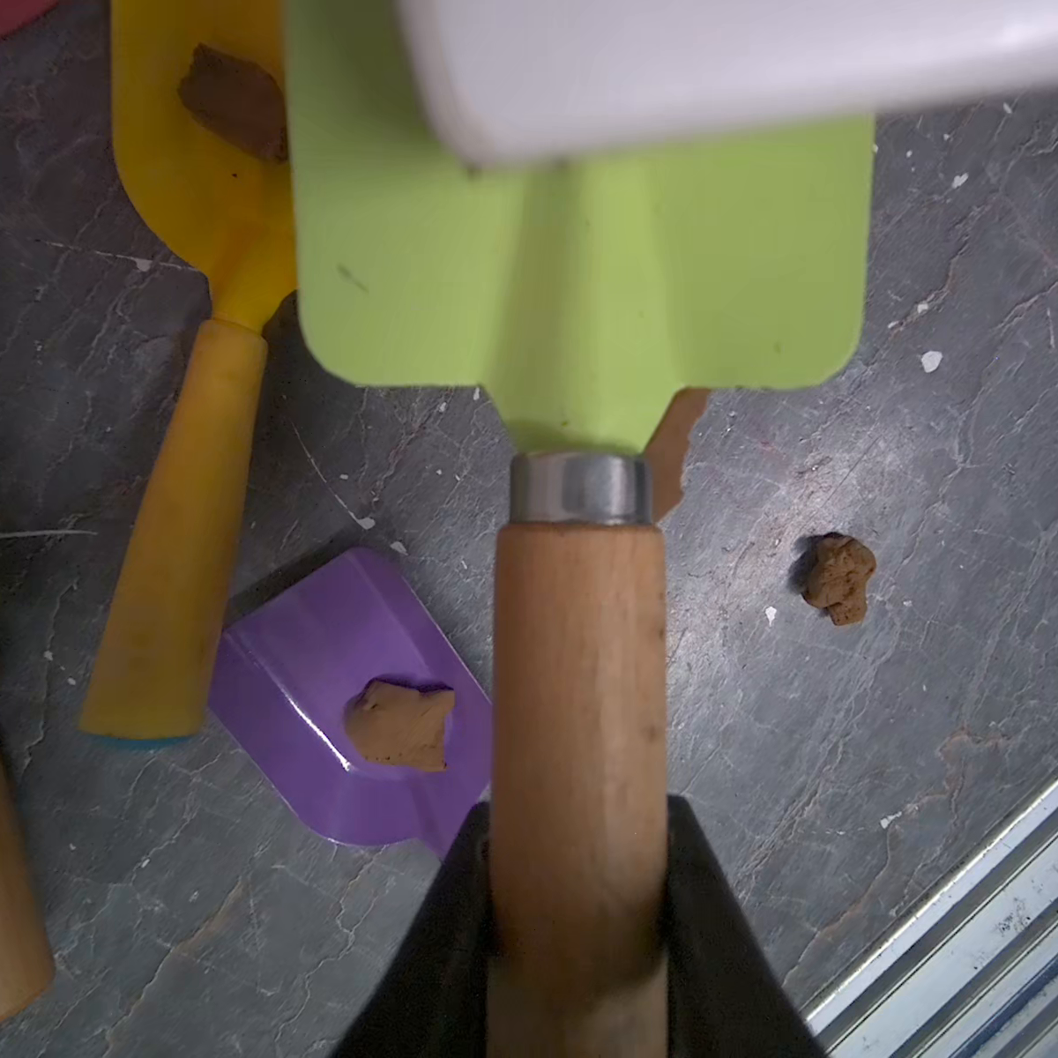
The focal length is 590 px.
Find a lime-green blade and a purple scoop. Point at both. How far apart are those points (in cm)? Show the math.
Lime-green blade: pixel (594, 284), depth: about 6.6 cm
Purple scoop: pixel (347, 629), depth: about 18.2 cm
Gap across the image: about 9.3 cm
Depth gap = 18.2 - 6.6 = 11.6 cm
Straight-line distance = sqrt(gap across the image^2 + depth gap^2) = sqrt(9.3^2 + 11.6^2) = 14.9 cm
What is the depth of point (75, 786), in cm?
18.8
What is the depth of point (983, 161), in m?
0.194
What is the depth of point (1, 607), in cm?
17.9
